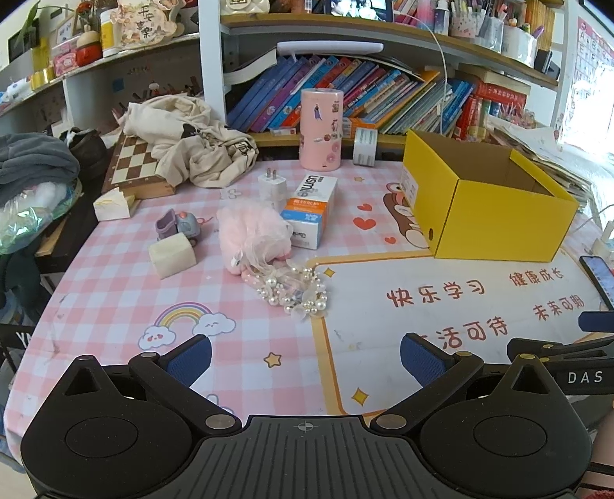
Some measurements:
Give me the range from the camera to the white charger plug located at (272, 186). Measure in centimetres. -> around 42.7 centimetres
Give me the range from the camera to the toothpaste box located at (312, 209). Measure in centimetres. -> around 38.2 centimetres
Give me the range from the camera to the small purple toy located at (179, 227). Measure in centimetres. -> around 36.4 centimetres
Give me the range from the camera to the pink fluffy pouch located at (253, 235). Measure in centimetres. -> around 30.2 centimetres
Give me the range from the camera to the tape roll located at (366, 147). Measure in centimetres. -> around 56.6 centimetres
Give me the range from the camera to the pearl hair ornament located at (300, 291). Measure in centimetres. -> around 30.3 centimetres
